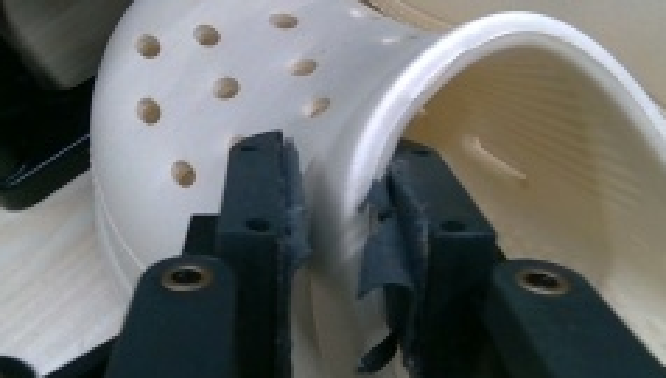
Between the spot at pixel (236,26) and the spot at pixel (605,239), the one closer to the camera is the spot at pixel (605,239).
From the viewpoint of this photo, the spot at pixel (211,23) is 16cm away.
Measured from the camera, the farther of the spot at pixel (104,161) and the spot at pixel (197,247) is the spot at pixel (104,161).
